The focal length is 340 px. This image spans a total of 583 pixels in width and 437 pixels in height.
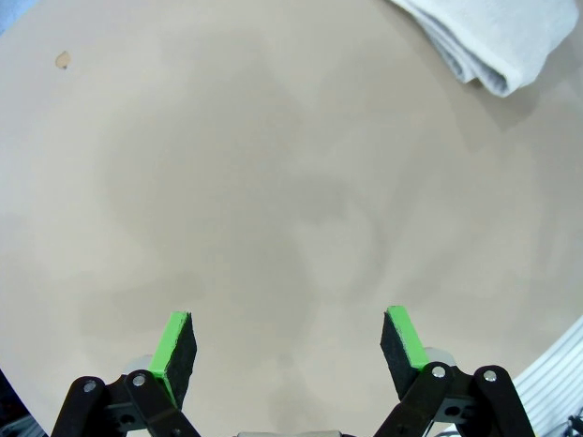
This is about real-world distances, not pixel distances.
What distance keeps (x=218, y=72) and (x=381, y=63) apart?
129mm

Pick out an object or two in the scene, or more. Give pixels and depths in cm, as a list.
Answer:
- cream-white towel (488, 35): 23.1 cm

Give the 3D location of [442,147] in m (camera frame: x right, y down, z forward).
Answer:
(0.124, -0.058, 0.256)

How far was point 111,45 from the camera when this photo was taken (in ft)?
0.776

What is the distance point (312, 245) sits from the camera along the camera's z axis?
25.5 centimetres

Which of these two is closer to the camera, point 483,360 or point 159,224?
point 159,224

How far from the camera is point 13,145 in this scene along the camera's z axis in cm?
23.6

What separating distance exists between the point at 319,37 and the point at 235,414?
0.324 m

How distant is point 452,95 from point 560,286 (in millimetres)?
230

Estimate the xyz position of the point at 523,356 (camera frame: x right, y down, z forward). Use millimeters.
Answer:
(241, 143, 274)

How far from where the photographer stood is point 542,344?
27.5cm

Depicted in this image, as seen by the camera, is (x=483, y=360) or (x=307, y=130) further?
(x=483, y=360)

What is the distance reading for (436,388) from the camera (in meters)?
0.083

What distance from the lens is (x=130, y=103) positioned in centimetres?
24.1

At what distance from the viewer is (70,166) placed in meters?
0.241

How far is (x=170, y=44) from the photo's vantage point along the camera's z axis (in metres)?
0.240

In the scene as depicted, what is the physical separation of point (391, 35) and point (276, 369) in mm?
294
